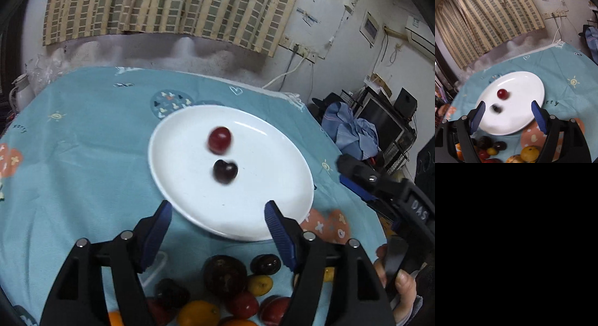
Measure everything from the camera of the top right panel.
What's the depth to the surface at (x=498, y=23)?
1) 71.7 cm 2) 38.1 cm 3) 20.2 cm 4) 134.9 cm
1
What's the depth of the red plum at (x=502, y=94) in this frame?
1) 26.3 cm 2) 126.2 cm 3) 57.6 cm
1
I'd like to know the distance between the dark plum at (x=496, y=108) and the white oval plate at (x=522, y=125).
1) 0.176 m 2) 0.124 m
2
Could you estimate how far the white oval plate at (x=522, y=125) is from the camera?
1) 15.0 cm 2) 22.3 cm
1
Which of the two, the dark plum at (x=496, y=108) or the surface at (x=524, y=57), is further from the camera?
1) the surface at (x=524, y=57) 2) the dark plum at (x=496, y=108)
1
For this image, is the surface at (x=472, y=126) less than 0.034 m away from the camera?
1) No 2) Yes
1
